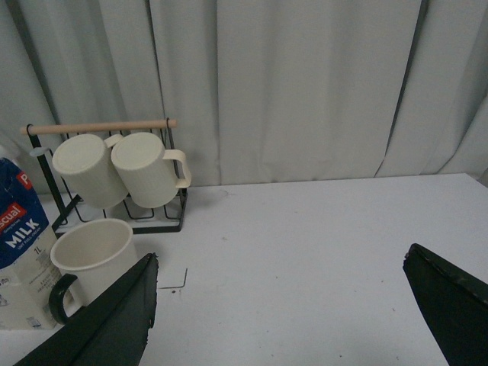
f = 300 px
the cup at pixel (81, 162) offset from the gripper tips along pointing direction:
12.1 inches
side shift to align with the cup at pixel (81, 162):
Left: 9.3 inches
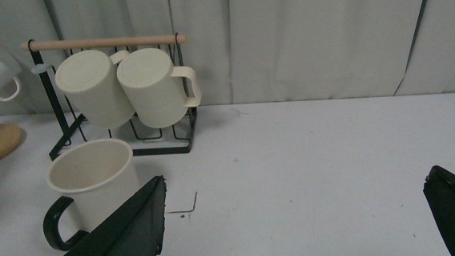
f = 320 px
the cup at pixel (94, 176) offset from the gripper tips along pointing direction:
9.6 inches
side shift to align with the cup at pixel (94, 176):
Left: 8.9 inches
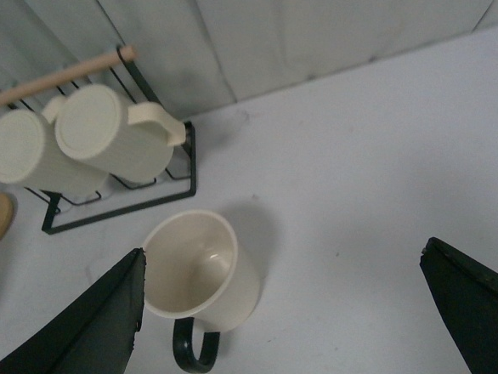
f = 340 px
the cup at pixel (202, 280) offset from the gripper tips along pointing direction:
7.1 inches
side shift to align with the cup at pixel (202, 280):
Left: 2.0 inches
